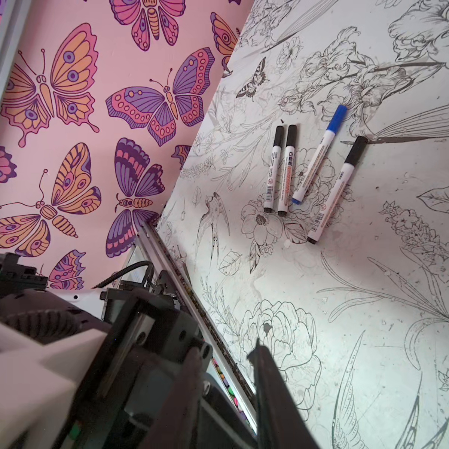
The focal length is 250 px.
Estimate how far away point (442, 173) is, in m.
0.250
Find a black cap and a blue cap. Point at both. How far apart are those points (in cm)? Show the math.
Black cap: at (359, 145), depth ≈ 30.9 cm
Blue cap: at (342, 109), depth ≈ 33.9 cm
Difference across the image ≈ 5.4 cm
Depth difference = 33.9 - 30.9 = 3.0 cm
Distance = √(difference across the image² + depth difference²) = √(5.4² + 3.0²) = 6.2 cm
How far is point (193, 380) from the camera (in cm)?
7.6
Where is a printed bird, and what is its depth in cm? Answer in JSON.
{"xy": [214, 204], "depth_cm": 51.4}
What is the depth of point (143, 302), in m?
0.129
